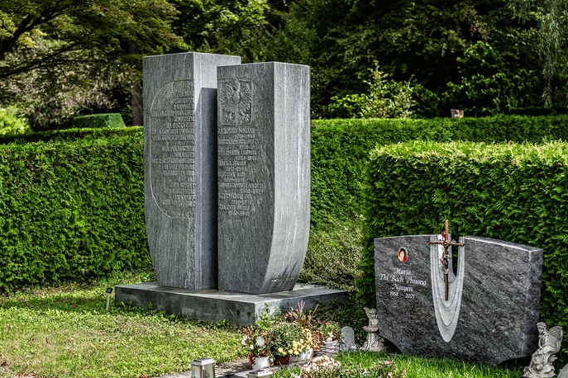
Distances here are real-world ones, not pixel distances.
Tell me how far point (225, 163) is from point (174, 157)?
2.44 ft

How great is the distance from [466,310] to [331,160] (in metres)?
8.50

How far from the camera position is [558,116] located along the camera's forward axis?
67.8ft

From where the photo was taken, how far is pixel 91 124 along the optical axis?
3173 centimetres

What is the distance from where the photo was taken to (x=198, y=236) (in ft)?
34.7

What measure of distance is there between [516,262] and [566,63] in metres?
10.6

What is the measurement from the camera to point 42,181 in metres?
12.5

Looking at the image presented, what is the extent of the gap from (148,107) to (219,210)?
171cm

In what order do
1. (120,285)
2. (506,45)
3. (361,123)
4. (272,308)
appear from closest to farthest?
(272,308) < (120,285) < (361,123) < (506,45)

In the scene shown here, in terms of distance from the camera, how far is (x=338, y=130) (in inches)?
648

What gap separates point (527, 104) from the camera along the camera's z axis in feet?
84.2

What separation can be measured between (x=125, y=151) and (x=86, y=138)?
1005 millimetres

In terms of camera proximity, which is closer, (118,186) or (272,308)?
(272,308)

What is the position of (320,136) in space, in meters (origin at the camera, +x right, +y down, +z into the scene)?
(0.68, -0.98, 16.18)

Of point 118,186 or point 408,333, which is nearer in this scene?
point 408,333

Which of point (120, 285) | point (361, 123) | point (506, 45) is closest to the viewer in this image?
point (120, 285)

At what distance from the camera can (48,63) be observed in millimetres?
17953

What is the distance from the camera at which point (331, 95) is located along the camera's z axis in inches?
1094

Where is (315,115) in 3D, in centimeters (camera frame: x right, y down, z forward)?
(98, -231, 2715)

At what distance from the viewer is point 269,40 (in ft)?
91.6

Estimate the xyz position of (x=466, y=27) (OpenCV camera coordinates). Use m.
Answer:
(5.67, -5.01, 27.06)

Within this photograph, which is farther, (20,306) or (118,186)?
(118,186)

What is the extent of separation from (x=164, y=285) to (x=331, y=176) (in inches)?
234
